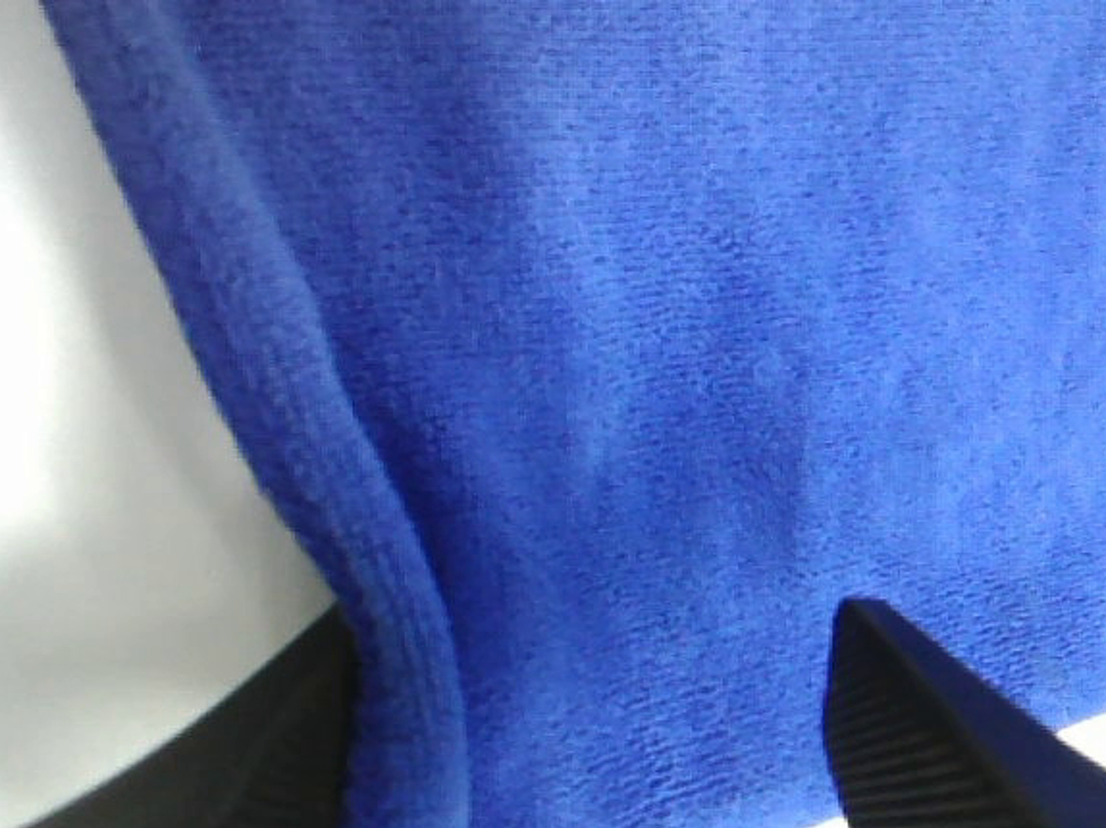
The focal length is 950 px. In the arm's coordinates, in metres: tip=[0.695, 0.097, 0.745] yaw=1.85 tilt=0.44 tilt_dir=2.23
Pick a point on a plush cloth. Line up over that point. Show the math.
Plush cloth: pixel (725, 347)
Spot straight below the gripper: (565, 630)
Gap right in the image: about 0.026 m
Gap up in the image: about 0.038 m
Image right, in the arm's axes = (cos(yaw), sin(yaw)) = (cos(1.85), sin(1.85)) = (-0.276, 0.961)
Image up, in the arm's axes = (-sin(yaw), cos(yaw)) = (-0.961, -0.276)
Move = gap right * image right + gap up * image up = 0.026 * (-0.276, 0.961) + 0.038 * (-0.961, -0.276) = (-0.044, 0.014) m
Target = tip + move = (0.695, 0.097) + (-0.044, 0.014) = (0.651, 0.111) m
Length of the move = sqrt((-0.044)^2 + 0.014^2) = 0.046 m
Lined up to begin with (within 0.02 m)? 0.046 >= 0.02, so no
